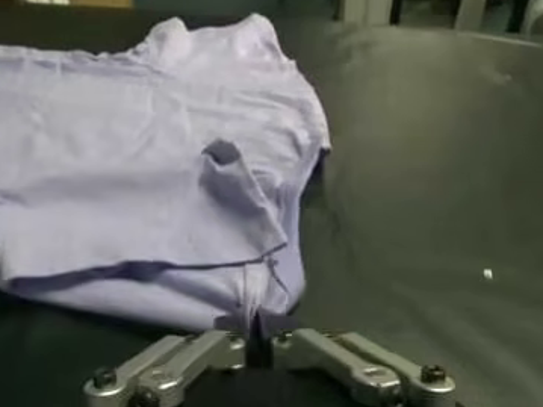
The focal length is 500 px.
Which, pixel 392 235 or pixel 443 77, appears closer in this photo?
pixel 392 235

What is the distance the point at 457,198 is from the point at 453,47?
26.5 centimetres

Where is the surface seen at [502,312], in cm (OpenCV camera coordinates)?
(11.8, 5.6, 26.5)

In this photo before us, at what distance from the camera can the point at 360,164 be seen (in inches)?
14.49

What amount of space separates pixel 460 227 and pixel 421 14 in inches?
124.22

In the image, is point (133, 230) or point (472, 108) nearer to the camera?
point (133, 230)

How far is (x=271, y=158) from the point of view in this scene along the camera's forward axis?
0.350 m

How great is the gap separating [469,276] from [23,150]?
0.309 meters

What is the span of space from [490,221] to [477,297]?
70 millimetres

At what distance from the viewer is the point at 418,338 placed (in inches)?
9.81

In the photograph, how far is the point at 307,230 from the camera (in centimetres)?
30.9

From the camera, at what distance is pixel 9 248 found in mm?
256

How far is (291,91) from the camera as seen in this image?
1.439ft

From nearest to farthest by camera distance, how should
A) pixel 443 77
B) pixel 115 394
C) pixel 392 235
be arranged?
pixel 115 394
pixel 392 235
pixel 443 77

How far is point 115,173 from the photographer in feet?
1.021

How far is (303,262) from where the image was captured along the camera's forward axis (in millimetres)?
287

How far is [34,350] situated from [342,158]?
0.242 meters

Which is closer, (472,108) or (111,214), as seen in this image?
(111,214)

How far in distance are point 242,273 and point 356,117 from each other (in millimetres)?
214

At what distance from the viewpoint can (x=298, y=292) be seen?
267mm

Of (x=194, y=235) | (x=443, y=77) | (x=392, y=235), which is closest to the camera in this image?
(x=194, y=235)

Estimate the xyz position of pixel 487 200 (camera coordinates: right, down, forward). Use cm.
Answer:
(14.1, -0.2, 34.0)

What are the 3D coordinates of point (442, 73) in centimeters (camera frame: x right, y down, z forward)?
(16.3, -12.5, 49.2)
